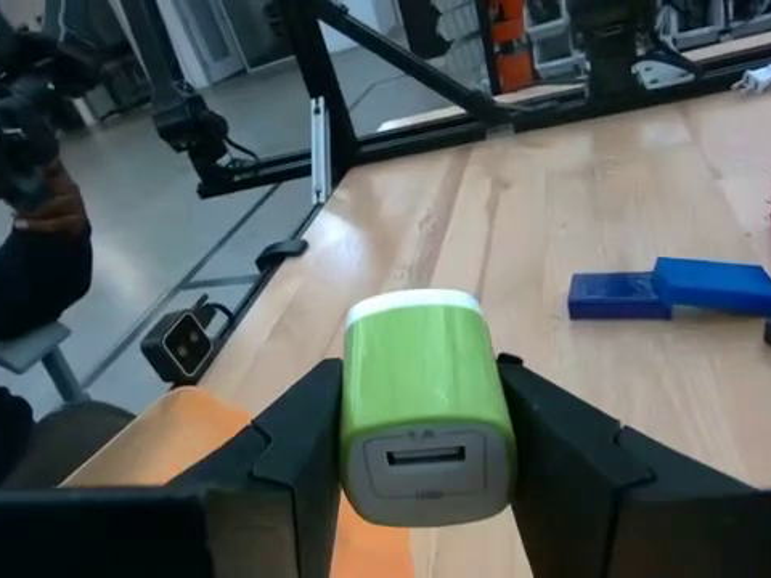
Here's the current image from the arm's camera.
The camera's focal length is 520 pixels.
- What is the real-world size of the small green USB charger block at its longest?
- 4.2 centimetres.
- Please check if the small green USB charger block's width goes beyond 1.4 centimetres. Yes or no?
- Yes.
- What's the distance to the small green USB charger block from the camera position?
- 8.0 centimetres.
